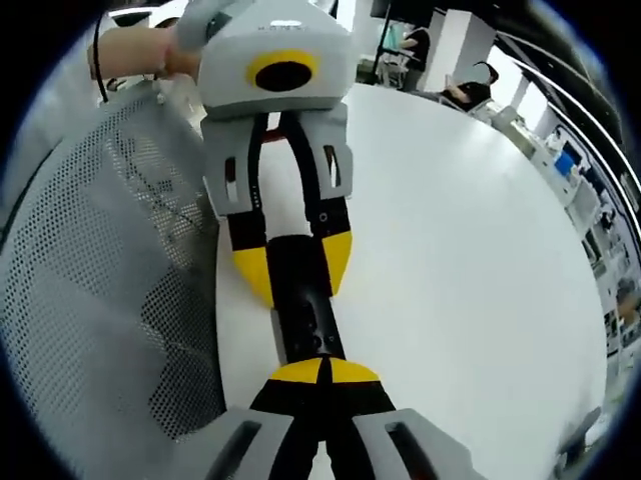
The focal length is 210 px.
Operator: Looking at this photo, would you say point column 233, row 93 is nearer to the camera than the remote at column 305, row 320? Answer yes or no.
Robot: Yes
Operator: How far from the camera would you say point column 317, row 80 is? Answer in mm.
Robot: Roughly 70 mm from the viewpoint.
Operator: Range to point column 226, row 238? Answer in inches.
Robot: Roughly 7.1 in.
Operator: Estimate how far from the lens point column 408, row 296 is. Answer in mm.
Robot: The depth is 170 mm.
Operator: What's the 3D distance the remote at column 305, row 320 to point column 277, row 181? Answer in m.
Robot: 0.158 m
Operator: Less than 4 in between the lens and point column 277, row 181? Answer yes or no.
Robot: No
